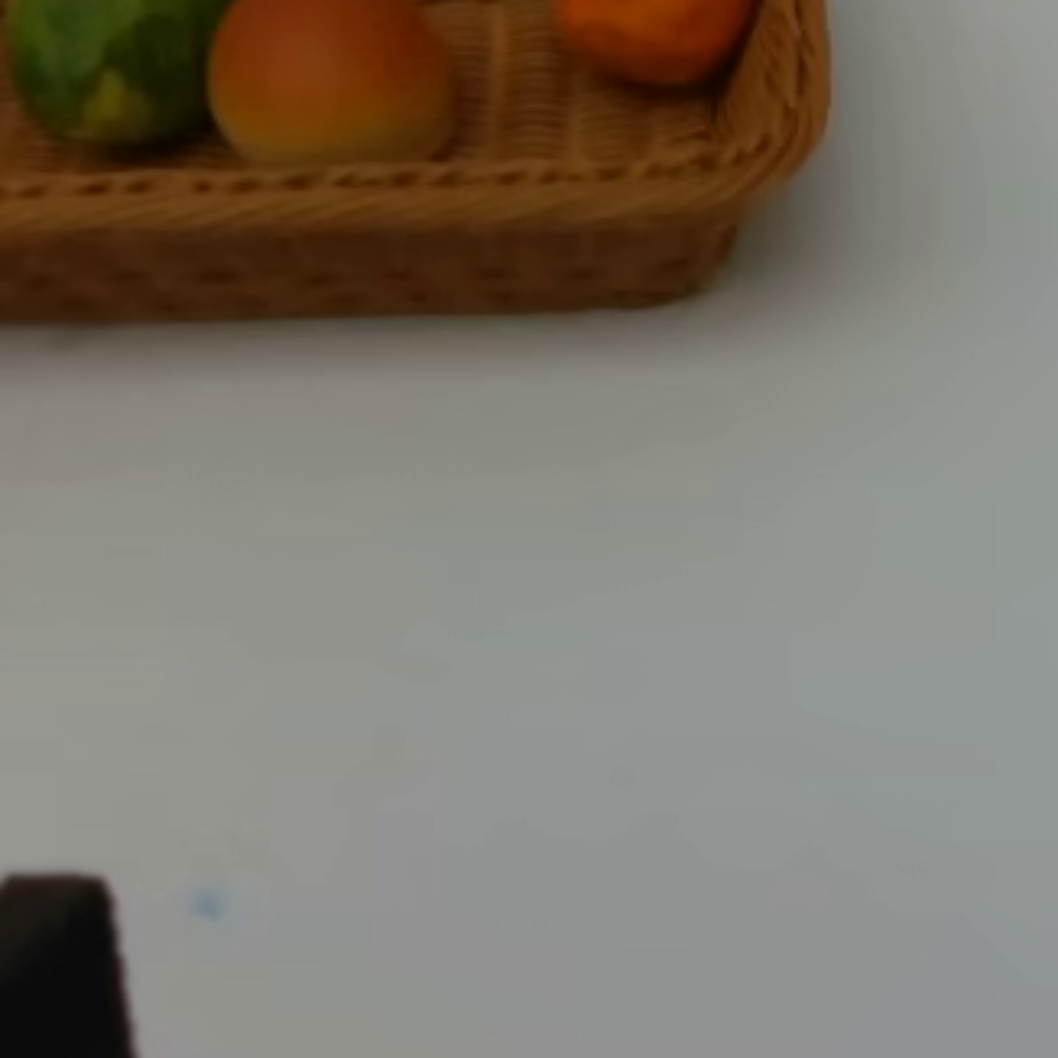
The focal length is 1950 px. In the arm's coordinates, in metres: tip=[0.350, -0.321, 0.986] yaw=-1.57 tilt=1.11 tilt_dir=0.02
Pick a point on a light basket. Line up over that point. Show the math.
Light basket: pixel (303, 251)
Going straight down, the gripper lands: below the image
Offset right in the image ≈ -0.140 m
Offset up in the image ≈ 0.323 m
Image right, in the arm's axes = (cos(yaw), sin(yaw)) = (cos(-1.57), sin(-1.57)) = (0.001, -1.000)
Image up, in the arm's axes = (-sin(yaw), cos(yaw)) = (1.000, 0.001)
Move = offset right * image right + offset up * image up = -0.140 * (0.001, -1.000) + 0.323 * (1.000, 0.001) = (0.323, 0.140) m
Goal = tip + move = (0.350, -0.321) + (0.323, 0.140) = (0.673, -0.181) m
Distance to move = sqrt(0.323^2 + 0.140^2) = 0.352 m
Lined up before the move (within 0.02 m)? 0.352 >= 0.02, so no
